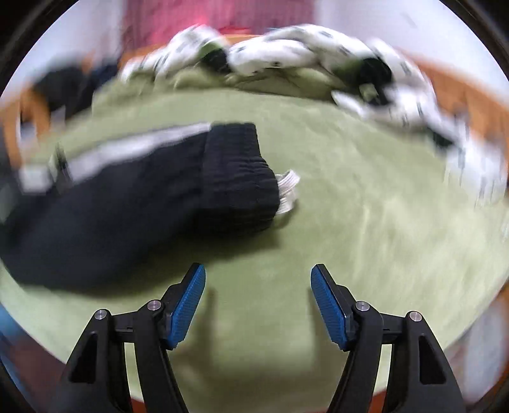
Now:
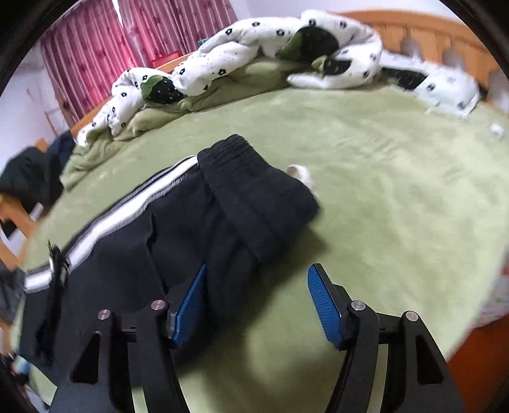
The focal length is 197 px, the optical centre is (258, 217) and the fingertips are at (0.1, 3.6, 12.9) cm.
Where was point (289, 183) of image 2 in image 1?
[268, 179]
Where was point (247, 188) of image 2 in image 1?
[233, 169]
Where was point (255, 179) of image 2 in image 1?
[243, 165]
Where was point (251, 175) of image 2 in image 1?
[242, 160]
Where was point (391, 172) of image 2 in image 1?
[378, 209]
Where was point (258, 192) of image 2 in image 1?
[240, 176]
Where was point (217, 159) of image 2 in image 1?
[224, 136]
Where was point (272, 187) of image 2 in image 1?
[252, 177]
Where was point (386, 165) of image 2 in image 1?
[376, 201]
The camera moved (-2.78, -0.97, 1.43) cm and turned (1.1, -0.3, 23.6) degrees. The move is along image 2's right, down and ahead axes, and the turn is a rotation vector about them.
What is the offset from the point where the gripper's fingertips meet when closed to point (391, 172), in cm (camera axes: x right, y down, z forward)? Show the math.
Same point in image 1: (378, 209)
Lens distortion: too large to triangulate
Depth by eye ~ 18.4 cm
Right of the camera ~ 15.3 cm
Down from the camera ~ -5.1 cm
Offset = (right, down, depth) - fingertips = (15.3, -5.1, 18.4) - (0.1, 3.6, 12.9) = (15.2, -8.7, 5.5) cm
Between the fingers? no
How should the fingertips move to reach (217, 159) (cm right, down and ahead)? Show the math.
Same point in image 1: (224, 136)
Lens distortion: too large to triangulate
Depth by eye ~ 17.1 cm
Right of the camera ~ -3.7 cm
Down from the camera ~ -5.2 cm
Offset = (right, down, depth) - fingertips = (-3.7, -5.2, 17.1) - (0.1, 3.6, 12.9) = (-3.8, -8.8, 4.2) cm
Between the fingers? no
